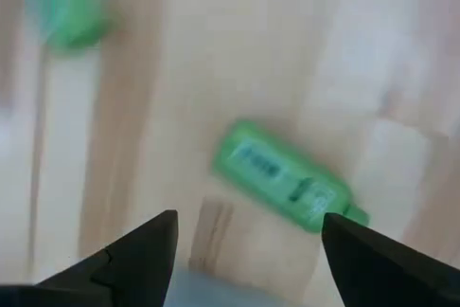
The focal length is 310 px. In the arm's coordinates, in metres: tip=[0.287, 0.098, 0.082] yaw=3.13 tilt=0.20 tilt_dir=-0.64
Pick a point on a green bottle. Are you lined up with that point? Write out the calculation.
Green bottle: at (262, 165)
Going straight down, the gripper lands at: (261, 177)
Gap right in the picture: about 0.000 m
Gap up in the picture: about 0.007 m
Picture right, in the arm's axes = (cos(yaw), sin(yaw)) = (cos(3.13), sin(3.13)) = (-1.000, 0.012)
Picture up, in the arm's axes = (-sin(yaw), cos(yaw)) = (-0.012, -1.000)
Move = gap right * picture right + gap up * picture up = 0.000 * (-1.000, 0.012) + 0.007 * (-0.012, -1.000) = (0.000, -0.007) m
New position = tip + move = (0.287, 0.098) + (0.000, -0.007) = (0.287, 0.091) m
Distance to move = sqrt(0.000^2 + (-0.007)^2) = 0.007 m
Lined up (within 0.02 m)? 0.007 < 0.02, so yes
